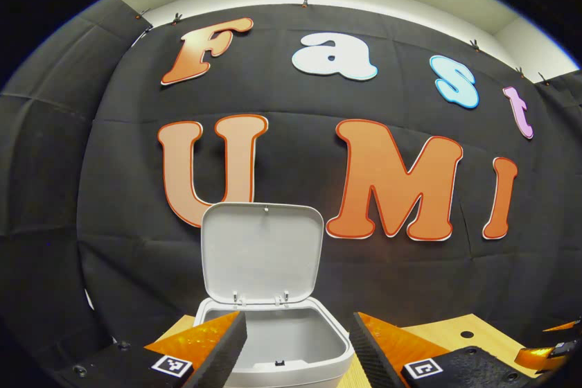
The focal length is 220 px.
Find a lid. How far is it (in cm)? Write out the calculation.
Pixel: (262, 237)
Edges: (201, 253), (319, 253)
Apparent span = 319 - 201 = 118 px
Physical span ~ 20.9 cm
Distance from the camera = focal length * physical span / apparent span = 220 * 20.9 / 118 = 39.0 cm
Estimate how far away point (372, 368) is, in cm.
8.4
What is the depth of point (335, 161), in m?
0.51
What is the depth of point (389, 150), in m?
0.49
